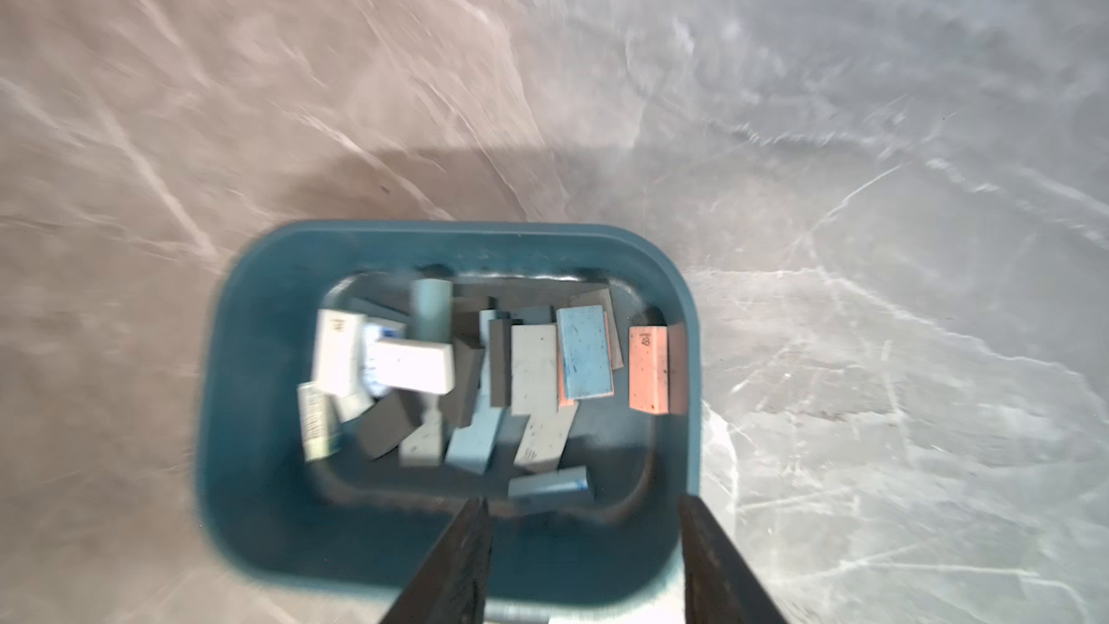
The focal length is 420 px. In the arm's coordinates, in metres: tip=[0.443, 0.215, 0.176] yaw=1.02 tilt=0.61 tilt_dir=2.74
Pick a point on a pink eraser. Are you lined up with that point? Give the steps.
Pink eraser: at (648, 370)
Where the gripper would land if lowered vertically: (615, 413)
Error right in the image ≈ 0.019 m
Error up in the image ≈ 0.025 m
Image right, in the arm's axes = (cos(yaw), sin(yaw)) = (cos(1.02), sin(1.02)) = (0.523, 0.852)
Image up, in the arm's axes = (-sin(yaw), cos(yaw)) = (-0.852, 0.523)
Move = error right × image right + error up × image up = 0.019 × (0.523, 0.852) + 0.025 × (-0.852, 0.523) = (-0.011, 0.029) m
Target = tip + move = (0.443, 0.215) + (-0.011, 0.029) = (0.432, 0.244) m
Distance to move = √((-0.011)² + 0.029²) = 0.031 m
Lined up (within 0.02 m)? 0.031 ≥ 0.02, so no
